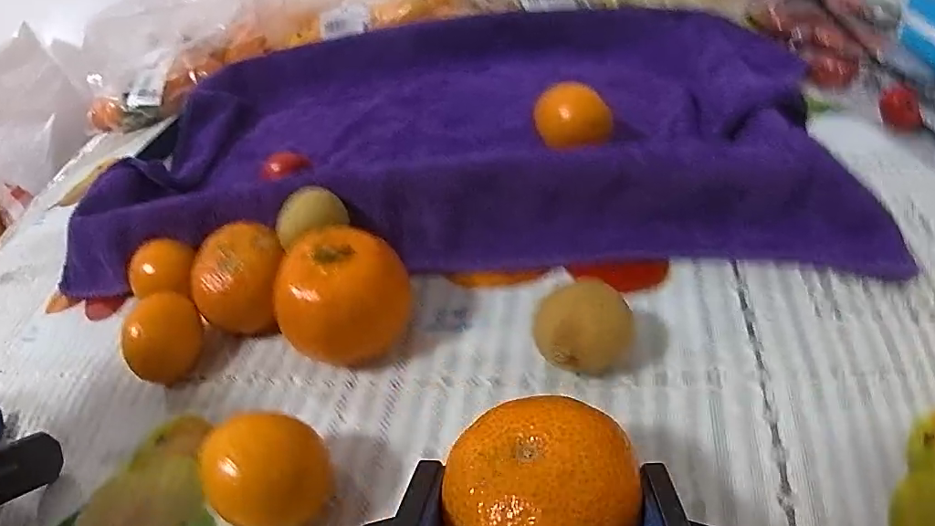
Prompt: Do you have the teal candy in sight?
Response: no

